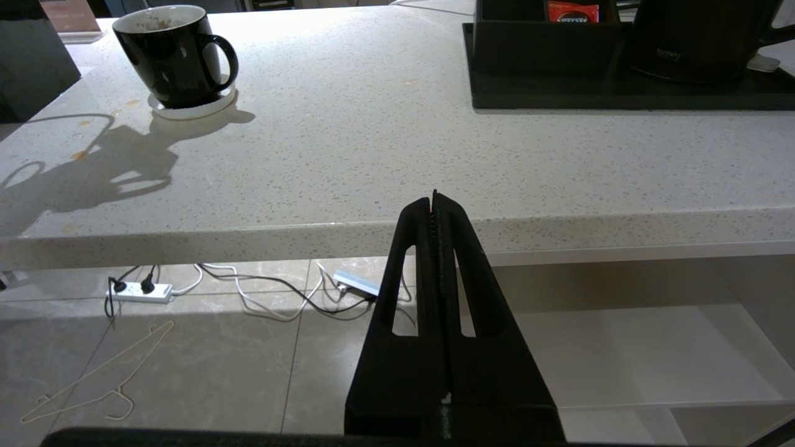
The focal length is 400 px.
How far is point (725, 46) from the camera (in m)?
0.420
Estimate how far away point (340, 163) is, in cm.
36.9
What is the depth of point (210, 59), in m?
0.428
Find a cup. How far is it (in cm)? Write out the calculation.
Pixel: (171, 56)
Edge pixels: (141, 78), (223, 37)
Apparent size = sqrt((223 - 141)^2 + (78 - 37)^2) = 92 px
Physical size ≈ 10.0 cm
Depth = focal length * physical size / apparent size = 400 * 10.0 / 92 = 43.5 cm
